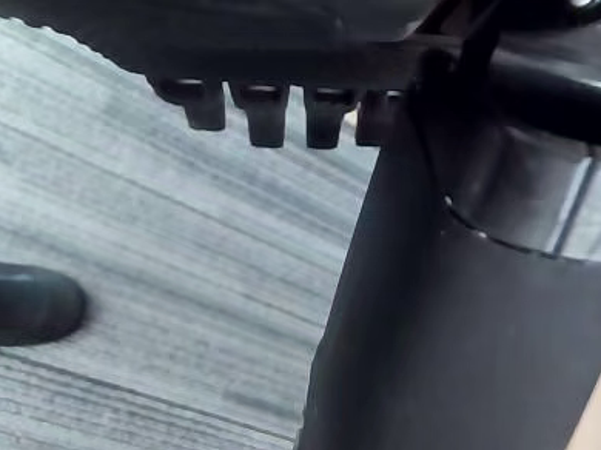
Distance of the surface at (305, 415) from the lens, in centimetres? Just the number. 6.4
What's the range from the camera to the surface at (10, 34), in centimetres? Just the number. 47.5
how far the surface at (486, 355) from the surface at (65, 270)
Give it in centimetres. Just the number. 46.5
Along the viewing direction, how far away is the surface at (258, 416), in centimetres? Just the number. 47.2
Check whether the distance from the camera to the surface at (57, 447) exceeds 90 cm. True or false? False
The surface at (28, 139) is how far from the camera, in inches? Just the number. 18.1
